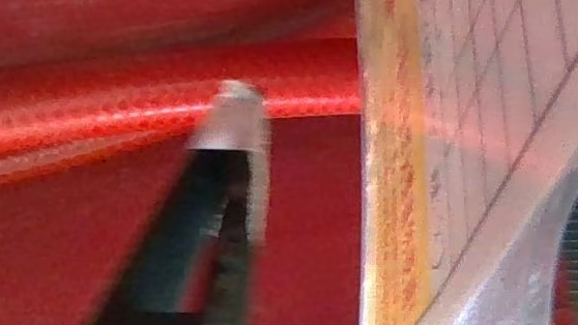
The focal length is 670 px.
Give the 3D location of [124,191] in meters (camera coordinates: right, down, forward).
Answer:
(-0.064, 0.012, 0.271)

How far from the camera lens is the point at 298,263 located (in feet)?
0.870

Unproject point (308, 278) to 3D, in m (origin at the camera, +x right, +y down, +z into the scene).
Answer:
(0.008, 0.045, 0.263)

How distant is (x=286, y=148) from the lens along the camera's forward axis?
0.922 ft

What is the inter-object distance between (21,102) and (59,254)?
0.281 feet

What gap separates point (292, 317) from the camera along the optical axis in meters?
0.257

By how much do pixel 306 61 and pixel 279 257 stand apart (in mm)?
95

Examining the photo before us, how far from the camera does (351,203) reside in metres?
0.276

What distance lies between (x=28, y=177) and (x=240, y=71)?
0.115 metres

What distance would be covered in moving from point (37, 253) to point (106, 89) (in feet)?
0.309

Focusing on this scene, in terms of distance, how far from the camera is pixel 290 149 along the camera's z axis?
0.922ft

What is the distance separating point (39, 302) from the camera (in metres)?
0.253

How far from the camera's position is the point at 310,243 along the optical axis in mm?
268

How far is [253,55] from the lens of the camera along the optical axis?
20.2 cm

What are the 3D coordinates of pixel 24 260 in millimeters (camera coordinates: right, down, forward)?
(-97, 36, 258)

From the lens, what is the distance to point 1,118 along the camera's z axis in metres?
0.191
